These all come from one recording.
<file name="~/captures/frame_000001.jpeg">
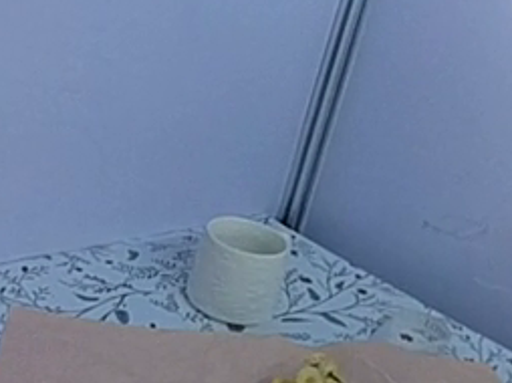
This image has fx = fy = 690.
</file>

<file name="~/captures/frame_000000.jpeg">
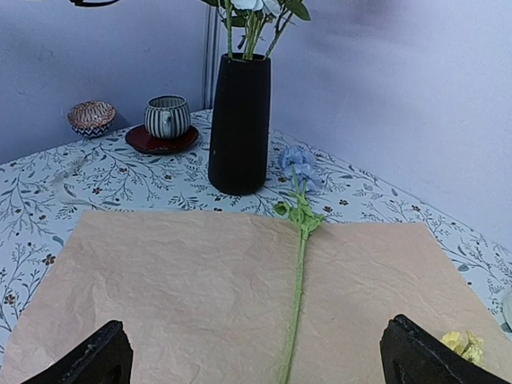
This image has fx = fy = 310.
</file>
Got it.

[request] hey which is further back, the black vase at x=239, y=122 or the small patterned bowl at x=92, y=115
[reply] the small patterned bowl
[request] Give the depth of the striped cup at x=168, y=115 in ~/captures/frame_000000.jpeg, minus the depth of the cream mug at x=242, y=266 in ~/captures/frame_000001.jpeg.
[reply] -11.0 centimetres
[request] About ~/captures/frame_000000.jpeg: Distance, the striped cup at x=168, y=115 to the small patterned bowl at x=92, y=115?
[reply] around 24.1 centimetres
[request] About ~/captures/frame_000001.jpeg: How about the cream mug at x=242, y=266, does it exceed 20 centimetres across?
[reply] nope
